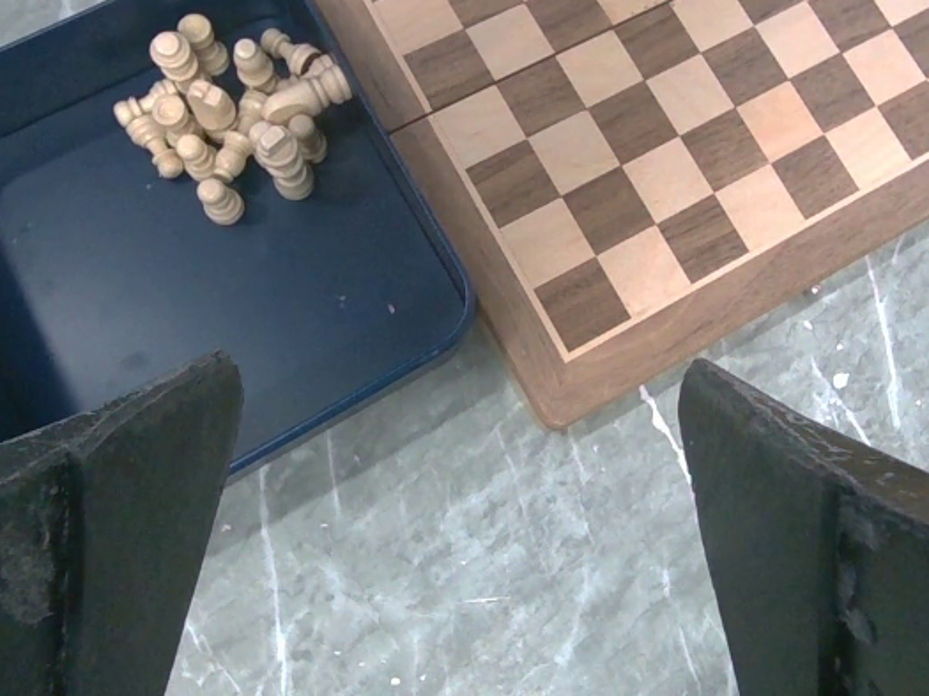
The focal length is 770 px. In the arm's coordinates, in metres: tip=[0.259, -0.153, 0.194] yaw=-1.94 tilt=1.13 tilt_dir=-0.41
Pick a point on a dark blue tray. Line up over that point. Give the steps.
Dark blue tray: at (69, 280)
Where the gripper would land: (435, 420)
Gap right in the image ≈ -0.161 m
Gap up in the image ≈ 0.058 m
Image right, in the arm's axes = (cos(yaw), sin(yaw)) = (cos(-1.94), sin(-1.94)) = (-0.361, -0.933)
Image up, in the arm's axes = (-sin(yaw), cos(yaw)) = (0.933, -0.361)
Move = gap right · image right + gap up · image up = -0.161 · (-0.361, -0.933) + 0.058 · (0.933, -0.361) = (0.112, 0.129) m
New position = tip + move = (0.259, -0.153) + (0.112, 0.129) = (0.371, -0.024) m
Length of the move = √(0.112² + 0.129²) = 0.171 m
Lined up before moving (within 0.02 m)? 0.171 ≥ 0.02, so no
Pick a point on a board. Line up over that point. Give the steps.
Board: at (701, 71)
Where the gripper would land: (435, 420)
Gap right in the image ≈ 0.115 m
Gap up in the image ≈ 0.156 m
Image right, in the arm's axes = (cos(yaw), sin(yaw)) = (cos(-1.94), sin(-1.94)) = (-0.361, -0.933)
Image up, in the arm's axes = (-sin(yaw), cos(yaw)) = (0.933, -0.361)
Move = gap right · image right + gap up · image up = 0.115 · (-0.361, -0.933) + 0.156 · (0.933, -0.361) = (0.104, -0.164) m
New position = tip + move = (0.259, -0.153) + (0.104, -0.164) = (0.363, -0.317) m
Length of the move = √(0.104² + (-0.164)²) = 0.194 m
Lined up before moving (within 0.02 m)? 0.194 ≥ 0.02, so no
